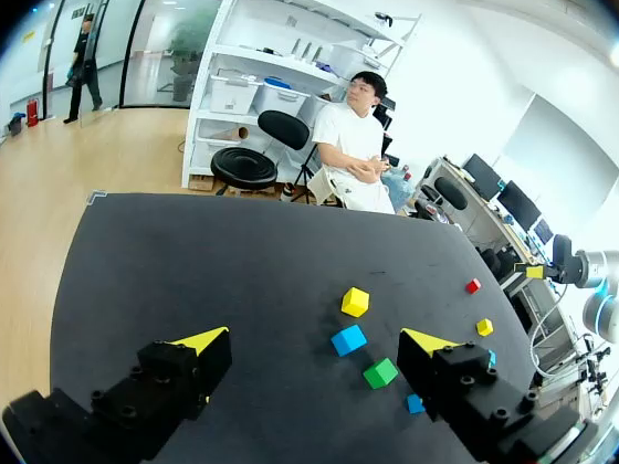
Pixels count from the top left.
**Question:** what depth is the spot at (242, 331) at
Use a full sentence.
**Answer:** The distance between the lens and the spot at (242, 331) is 25.7 cm.

**Question:** Find the depth of the spot at (486, 329). Use a full sentence.
**Answer:** The camera's distance to the spot at (486, 329) comes out to 40.3 cm.

**Question:** How far apart, point to point, are the spot at (418, 160) and the spot at (242, 331)? Use a full sentence.
**Answer:** As the crow flies, the spot at (418, 160) to the spot at (242, 331) is 291.0 cm.

**Question:** Estimate how far from the lens the spot at (346, 380) is. Use a full sentence.
**Answer:** Looking through the camera, the spot at (346, 380) is about 25.6 cm away.

